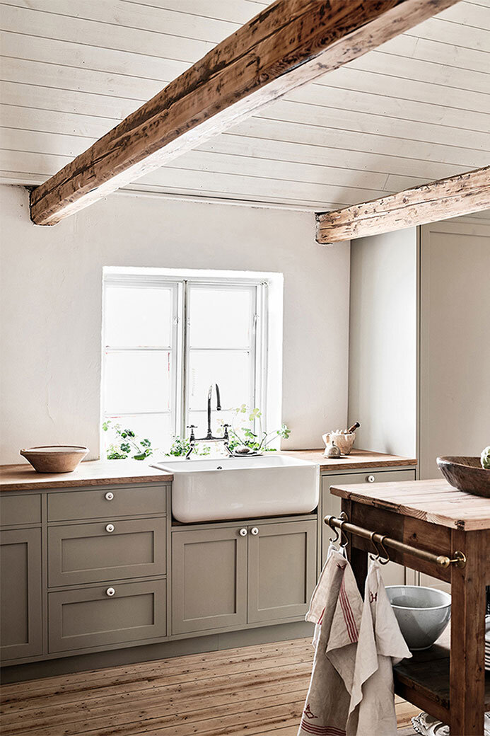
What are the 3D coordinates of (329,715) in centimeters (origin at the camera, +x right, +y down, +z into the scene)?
(28, 113, 234)

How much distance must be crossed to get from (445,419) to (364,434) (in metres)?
0.53

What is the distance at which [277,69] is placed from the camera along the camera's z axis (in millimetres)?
1734

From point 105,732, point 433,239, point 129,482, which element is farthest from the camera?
point 433,239

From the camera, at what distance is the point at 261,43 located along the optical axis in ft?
5.81

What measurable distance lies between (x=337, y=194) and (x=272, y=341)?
101 cm

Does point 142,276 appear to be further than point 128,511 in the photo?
Yes

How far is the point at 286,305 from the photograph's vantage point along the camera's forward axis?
4594mm

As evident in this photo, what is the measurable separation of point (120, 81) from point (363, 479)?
2434mm

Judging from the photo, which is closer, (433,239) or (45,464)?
(45,464)

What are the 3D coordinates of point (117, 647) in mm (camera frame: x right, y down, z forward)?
(-617, 1353, 3494)

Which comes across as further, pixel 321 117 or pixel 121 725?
pixel 321 117

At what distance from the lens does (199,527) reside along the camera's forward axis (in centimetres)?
365

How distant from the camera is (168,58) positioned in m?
3.09

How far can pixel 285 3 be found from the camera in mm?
1679

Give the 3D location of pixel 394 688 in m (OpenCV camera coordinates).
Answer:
(0.47, 1.01, 2.28)

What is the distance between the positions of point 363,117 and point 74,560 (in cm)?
267

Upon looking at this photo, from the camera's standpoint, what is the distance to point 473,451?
4.52 metres

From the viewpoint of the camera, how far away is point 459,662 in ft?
6.57

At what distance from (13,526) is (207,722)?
47.4 inches

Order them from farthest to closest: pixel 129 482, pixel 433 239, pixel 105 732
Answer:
pixel 433 239 > pixel 129 482 > pixel 105 732

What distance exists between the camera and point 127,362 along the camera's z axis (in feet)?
14.6

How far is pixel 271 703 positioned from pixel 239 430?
5.96ft
